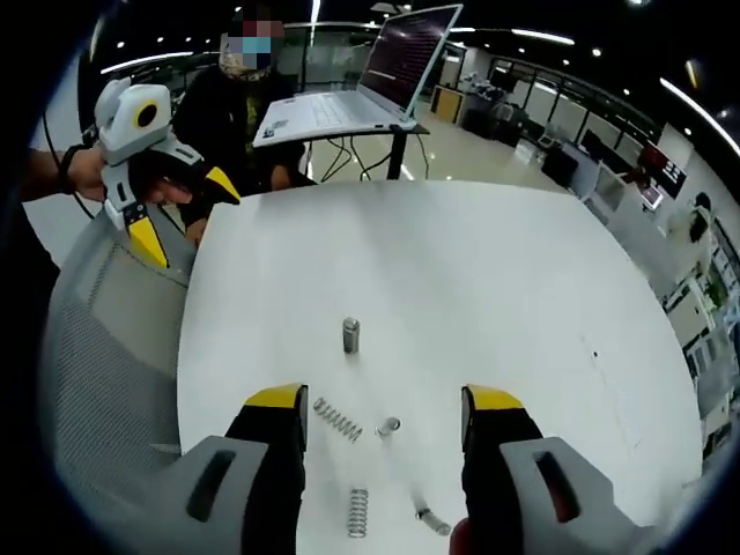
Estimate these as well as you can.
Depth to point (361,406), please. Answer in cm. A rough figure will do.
Close to 22cm.

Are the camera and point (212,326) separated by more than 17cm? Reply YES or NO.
YES

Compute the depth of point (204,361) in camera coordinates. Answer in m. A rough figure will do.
About 0.22m from the camera.

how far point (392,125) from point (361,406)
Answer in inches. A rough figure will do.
About 15in.

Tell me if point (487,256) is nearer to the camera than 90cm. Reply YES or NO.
YES

